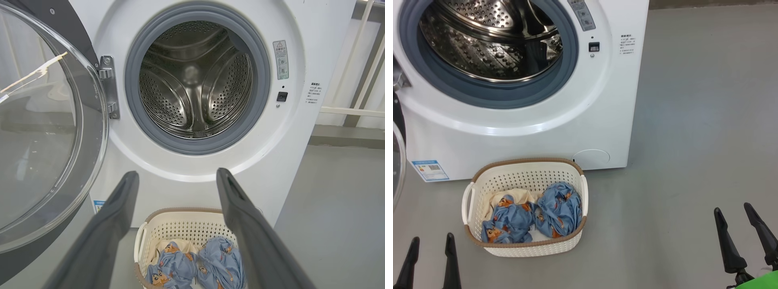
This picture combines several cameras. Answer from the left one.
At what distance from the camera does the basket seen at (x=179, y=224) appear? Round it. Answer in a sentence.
Its depth is about 0.57 m.

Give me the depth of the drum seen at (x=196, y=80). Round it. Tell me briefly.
About 0.75 m from the camera.

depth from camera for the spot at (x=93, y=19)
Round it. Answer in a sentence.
It's 0.35 m away.

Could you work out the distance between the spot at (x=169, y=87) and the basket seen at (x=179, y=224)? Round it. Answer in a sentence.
It comes to 0.49 m.

